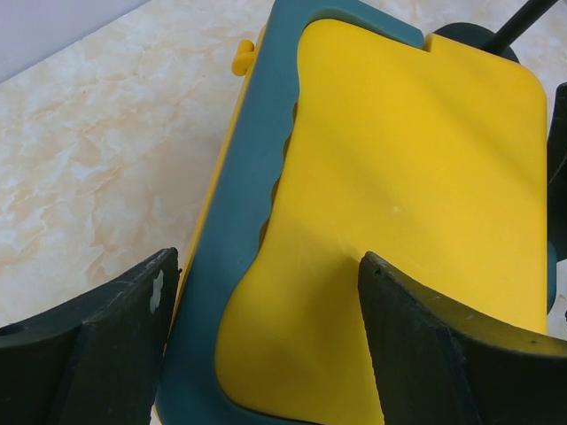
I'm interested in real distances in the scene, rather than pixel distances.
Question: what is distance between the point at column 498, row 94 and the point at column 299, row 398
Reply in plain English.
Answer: The Euclidean distance from the point at column 498, row 94 to the point at column 299, row 398 measures 171 millimeters.

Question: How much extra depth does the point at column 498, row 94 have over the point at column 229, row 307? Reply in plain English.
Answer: Relative to the camera, the point at column 498, row 94 is deeper than the point at column 229, row 307 by 59 millimeters.

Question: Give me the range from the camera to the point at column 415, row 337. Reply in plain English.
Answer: From the viewpoint of this photo, the point at column 415, row 337 is 93 millimeters away.

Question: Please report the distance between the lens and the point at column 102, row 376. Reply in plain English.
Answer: The z-distance from the camera to the point at column 102, row 376 is 81 millimeters.

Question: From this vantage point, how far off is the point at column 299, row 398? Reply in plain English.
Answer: From the lens, the point at column 299, row 398 is about 133 millimeters away.

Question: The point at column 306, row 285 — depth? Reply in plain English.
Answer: The point at column 306, row 285 sits 145 millimeters from the camera.

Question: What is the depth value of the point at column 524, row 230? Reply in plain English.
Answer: The photo places the point at column 524, row 230 at a depth of 175 millimeters.

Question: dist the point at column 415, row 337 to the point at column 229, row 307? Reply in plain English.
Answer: The distance from the point at column 415, row 337 to the point at column 229, row 307 is 67 millimeters.

